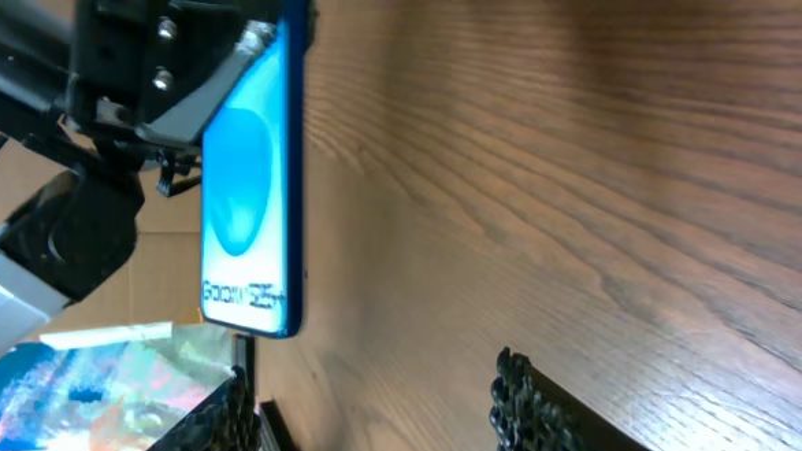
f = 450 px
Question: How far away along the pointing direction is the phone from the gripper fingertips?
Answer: I'd say 84 mm.

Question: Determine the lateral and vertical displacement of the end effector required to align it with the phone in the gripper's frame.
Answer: Jog 38 mm to the left and 41 mm up.

